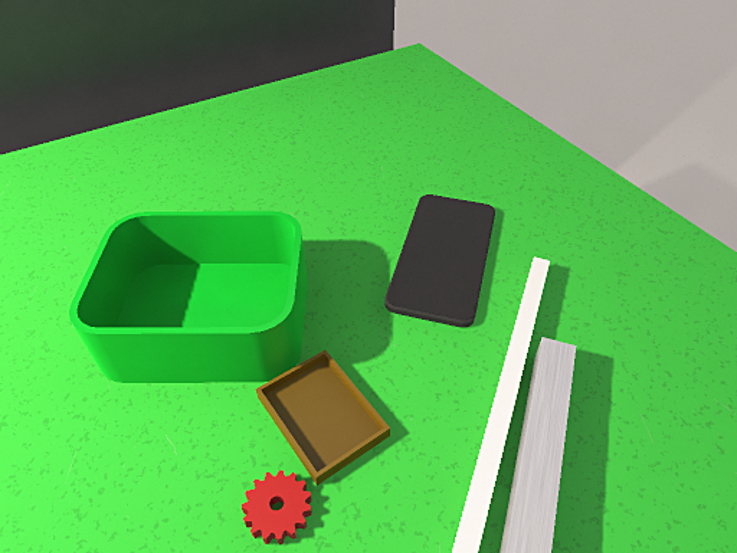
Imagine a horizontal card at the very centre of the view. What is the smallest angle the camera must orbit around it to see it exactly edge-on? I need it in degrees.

46°

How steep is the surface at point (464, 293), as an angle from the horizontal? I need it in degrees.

0°

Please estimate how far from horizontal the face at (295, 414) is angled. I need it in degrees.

0°

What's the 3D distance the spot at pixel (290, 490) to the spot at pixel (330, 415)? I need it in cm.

6 cm

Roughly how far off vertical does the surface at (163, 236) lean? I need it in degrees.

0°

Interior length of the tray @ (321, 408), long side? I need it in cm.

7 cm

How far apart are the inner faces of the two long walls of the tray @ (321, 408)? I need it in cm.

5 cm

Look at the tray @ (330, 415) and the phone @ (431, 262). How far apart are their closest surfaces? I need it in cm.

6 cm

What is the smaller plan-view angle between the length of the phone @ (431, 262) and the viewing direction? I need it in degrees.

16°

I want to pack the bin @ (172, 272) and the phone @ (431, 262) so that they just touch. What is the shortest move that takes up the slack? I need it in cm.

6 cm

